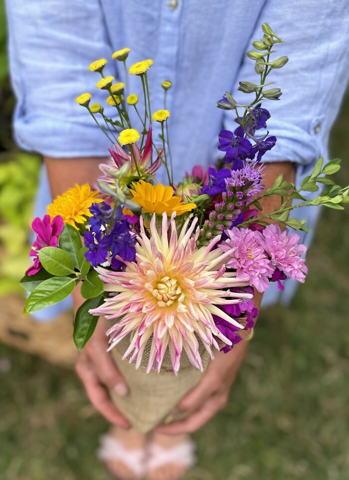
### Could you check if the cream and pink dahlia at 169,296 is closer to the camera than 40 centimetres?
no

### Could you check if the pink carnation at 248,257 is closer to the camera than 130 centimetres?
yes

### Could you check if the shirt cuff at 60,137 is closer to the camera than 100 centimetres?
yes

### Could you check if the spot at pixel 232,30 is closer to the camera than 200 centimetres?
yes

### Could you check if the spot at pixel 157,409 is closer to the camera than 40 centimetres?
no

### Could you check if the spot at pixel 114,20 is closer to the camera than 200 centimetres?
yes

